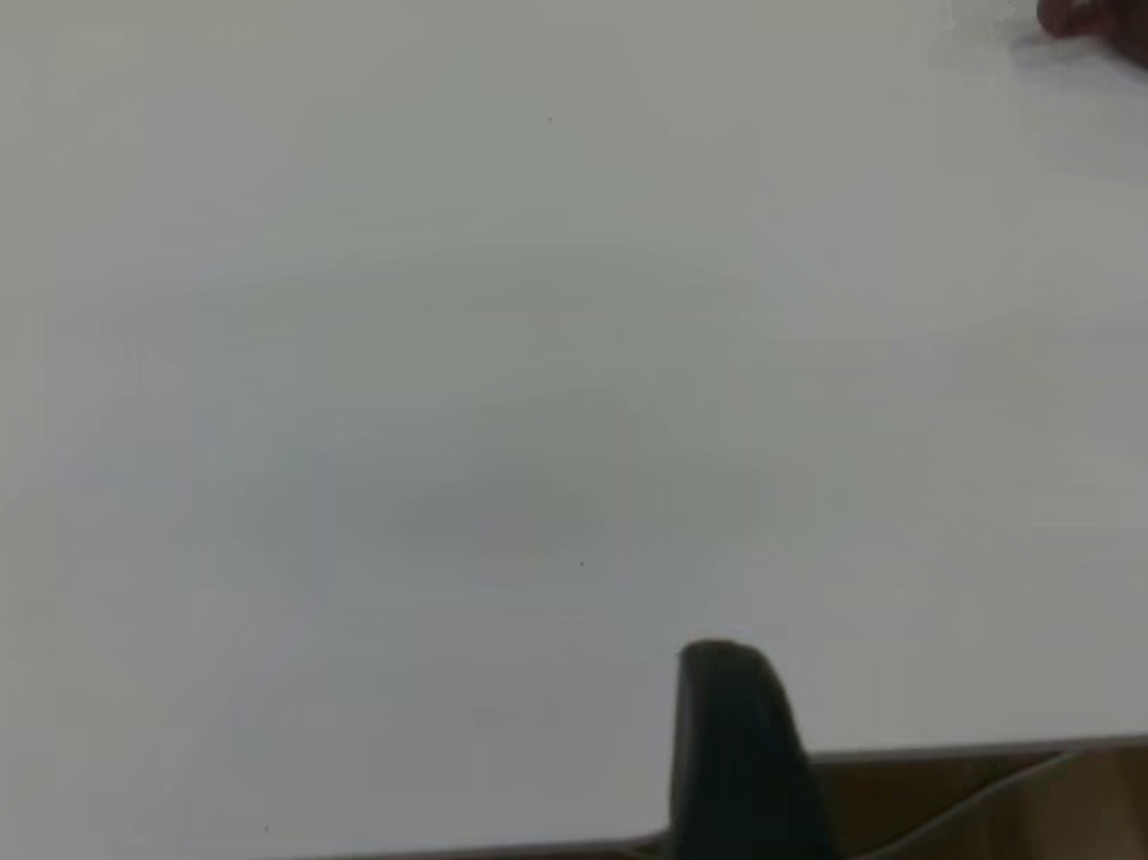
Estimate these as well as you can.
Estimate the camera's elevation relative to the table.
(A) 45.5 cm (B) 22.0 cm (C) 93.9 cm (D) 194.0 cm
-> A
